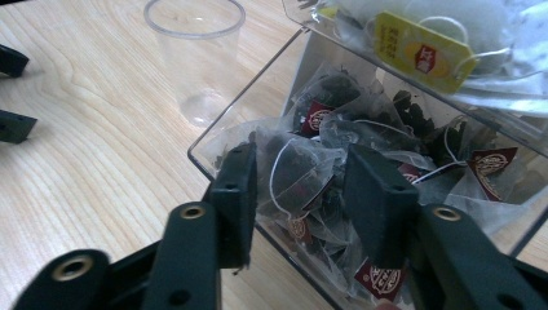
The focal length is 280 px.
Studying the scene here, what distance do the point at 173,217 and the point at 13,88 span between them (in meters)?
0.308

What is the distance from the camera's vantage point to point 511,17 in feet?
0.234

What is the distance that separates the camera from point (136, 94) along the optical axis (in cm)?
27.5

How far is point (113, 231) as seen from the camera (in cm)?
18.8

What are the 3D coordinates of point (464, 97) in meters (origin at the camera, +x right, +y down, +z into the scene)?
(0.063, -0.019, 0.092)

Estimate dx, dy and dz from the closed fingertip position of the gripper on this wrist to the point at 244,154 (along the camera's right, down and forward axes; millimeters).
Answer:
(-19, -7, -16)

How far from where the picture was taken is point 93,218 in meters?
0.193

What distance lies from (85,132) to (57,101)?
0.054m

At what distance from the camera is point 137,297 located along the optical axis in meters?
0.060

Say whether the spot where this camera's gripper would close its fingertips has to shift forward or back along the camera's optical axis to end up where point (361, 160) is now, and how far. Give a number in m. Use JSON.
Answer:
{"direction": "back", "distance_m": 0.023}

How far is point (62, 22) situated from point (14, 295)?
32.5cm

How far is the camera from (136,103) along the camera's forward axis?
0.875ft

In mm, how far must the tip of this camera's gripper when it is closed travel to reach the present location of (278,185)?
26

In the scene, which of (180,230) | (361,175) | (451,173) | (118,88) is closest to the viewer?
(180,230)

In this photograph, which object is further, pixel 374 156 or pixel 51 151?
pixel 51 151

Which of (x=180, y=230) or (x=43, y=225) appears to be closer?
(x=180, y=230)

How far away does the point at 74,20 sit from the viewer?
351mm

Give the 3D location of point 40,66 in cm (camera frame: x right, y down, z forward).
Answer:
(-24.1, -9.1, 28.9)

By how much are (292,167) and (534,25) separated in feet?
0.313

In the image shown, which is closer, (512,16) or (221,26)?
(512,16)

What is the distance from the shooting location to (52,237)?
18.2 cm

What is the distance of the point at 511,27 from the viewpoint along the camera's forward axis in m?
0.072

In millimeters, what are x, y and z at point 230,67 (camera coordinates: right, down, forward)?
(-35, -71, 228)

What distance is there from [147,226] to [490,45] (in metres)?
0.203

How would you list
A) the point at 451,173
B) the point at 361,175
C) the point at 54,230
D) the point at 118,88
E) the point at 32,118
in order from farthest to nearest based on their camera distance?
the point at 118,88, the point at 32,118, the point at 54,230, the point at 451,173, the point at 361,175

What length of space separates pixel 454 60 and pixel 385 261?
6.2cm

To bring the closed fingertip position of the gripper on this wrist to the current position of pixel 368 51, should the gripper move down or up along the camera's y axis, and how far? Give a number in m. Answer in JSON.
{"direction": "up", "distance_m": 0.047}
